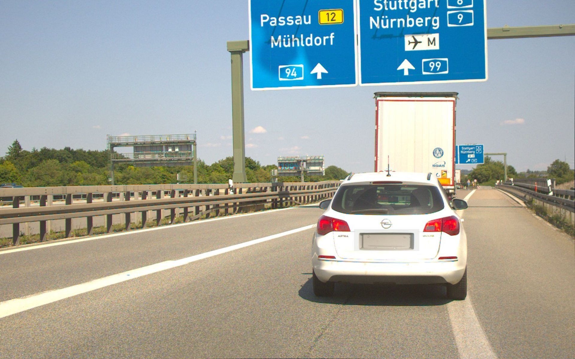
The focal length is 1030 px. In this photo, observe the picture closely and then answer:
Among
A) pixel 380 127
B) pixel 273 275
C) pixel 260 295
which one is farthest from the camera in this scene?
pixel 380 127

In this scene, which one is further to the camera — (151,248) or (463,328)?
(151,248)

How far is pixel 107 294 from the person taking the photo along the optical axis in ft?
39.9

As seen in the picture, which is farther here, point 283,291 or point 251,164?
point 251,164

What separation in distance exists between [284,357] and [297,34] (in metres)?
35.9

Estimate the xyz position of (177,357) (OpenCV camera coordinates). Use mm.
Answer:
(-870, 1448, 8244)

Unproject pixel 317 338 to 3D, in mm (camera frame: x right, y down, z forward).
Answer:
(292, 1462, 9286)

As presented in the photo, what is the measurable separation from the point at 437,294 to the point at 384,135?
2157 centimetres

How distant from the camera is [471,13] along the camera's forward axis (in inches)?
1656

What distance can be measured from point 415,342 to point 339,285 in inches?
64.2

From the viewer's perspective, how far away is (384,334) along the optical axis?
958cm

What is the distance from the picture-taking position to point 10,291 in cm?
1261

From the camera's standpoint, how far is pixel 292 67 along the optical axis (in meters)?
43.5

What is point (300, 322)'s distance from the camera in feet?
33.4

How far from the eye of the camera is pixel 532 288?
44.1ft

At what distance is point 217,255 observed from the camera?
18.2 metres

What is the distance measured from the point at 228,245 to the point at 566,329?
11.4 m

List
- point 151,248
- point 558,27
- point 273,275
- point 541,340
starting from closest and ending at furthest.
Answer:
1. point 541,340
2. point 273,275
3. point 151,248
4. point 558,27

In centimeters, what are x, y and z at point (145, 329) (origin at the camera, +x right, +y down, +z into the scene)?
(-132, 143, 963)

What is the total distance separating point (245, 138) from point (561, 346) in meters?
35.5

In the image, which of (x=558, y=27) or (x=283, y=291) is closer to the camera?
(x=283, y=291)

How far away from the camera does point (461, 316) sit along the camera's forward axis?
35.5 feet

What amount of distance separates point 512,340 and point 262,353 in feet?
7.92
